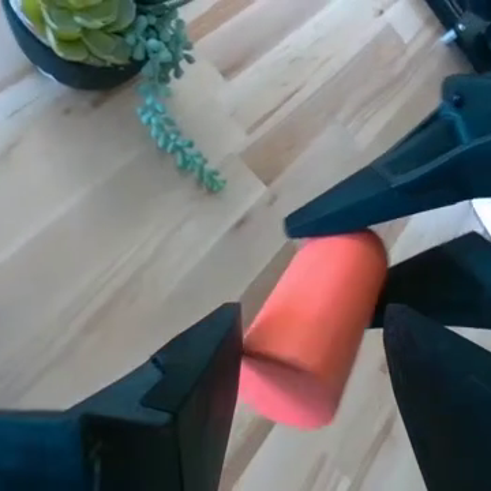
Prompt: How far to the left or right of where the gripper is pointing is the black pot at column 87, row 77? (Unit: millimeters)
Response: left by 138 mm

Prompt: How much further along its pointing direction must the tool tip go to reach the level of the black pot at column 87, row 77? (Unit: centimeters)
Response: 21.6 cm

